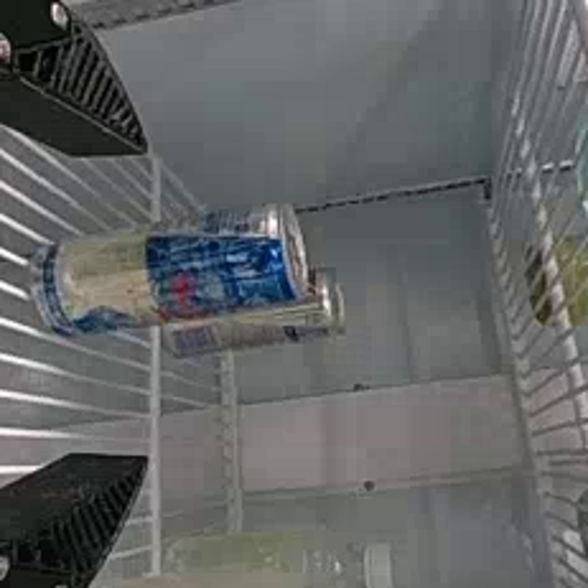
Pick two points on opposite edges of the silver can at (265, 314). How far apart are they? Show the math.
Actual span ≈ 13.3 cm
Endpoints: (165, 335), (342, 299)
Apparent span = √((342 − 165)² + (335 − 299)²) = 181 px
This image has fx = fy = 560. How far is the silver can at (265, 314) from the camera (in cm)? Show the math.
Distance = focal length × actual span / apparent span = 560 × 13.3 / 181 = 41.1 cm
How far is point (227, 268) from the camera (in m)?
0.263
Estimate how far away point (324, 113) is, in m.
0.424
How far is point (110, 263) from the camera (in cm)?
27.1
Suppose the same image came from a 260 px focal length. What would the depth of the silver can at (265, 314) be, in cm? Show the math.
Distance = focal length × actual span / apparent span = 260 × 13.3 / 181 = 19.1 cm
